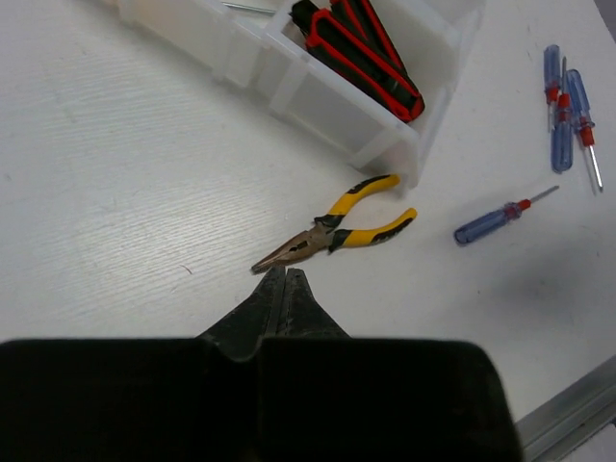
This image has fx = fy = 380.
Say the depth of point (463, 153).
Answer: 41.2 centimeters
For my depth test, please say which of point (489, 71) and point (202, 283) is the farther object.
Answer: point (489, 71)
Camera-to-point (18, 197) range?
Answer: 27.3 centimeters
